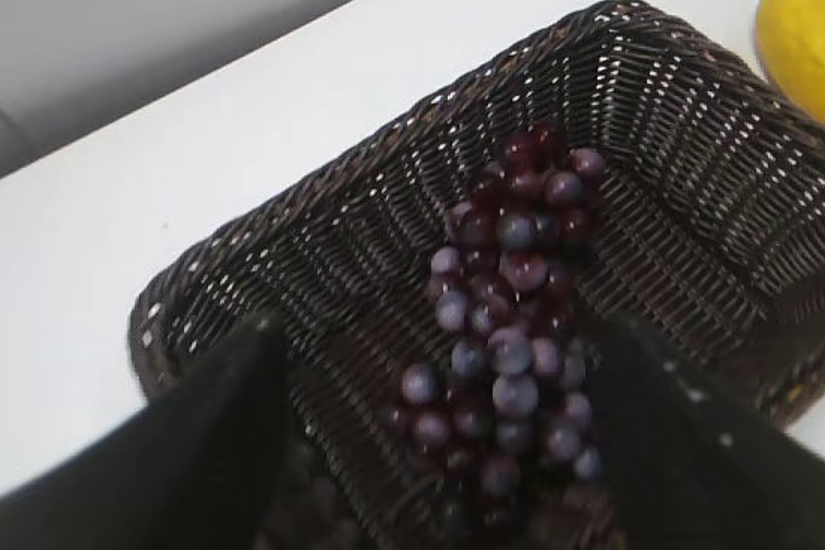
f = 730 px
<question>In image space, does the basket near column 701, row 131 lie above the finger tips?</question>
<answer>Yes.</answer>
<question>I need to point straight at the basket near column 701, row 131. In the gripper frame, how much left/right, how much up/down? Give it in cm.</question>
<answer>Right by 13.0 cm and down by 3.6 cm.</answer>
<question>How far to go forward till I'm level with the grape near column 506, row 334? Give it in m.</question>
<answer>0.187 m.</answer>
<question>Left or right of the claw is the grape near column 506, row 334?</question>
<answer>Right.</answer>
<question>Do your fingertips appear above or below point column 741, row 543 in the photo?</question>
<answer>Above.</answer>
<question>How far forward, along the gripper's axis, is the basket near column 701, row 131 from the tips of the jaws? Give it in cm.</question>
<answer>24.5 cm.</answer>
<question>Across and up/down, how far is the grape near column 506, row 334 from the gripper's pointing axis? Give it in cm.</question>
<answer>Right by 3.2 cm and down by 11.5 cm.</answer>
